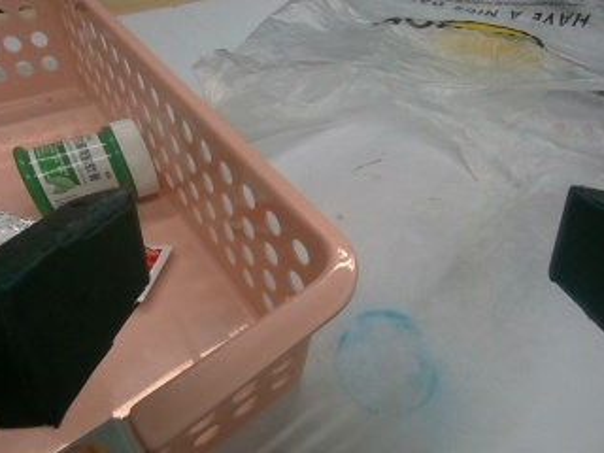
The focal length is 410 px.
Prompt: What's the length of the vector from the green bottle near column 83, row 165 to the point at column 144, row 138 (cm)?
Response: 3.6 cm.

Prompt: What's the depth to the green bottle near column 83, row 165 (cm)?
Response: 19.9 cm.

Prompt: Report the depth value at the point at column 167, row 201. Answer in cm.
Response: 23.1 cm.

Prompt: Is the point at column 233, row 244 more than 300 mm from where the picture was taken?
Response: Nope.

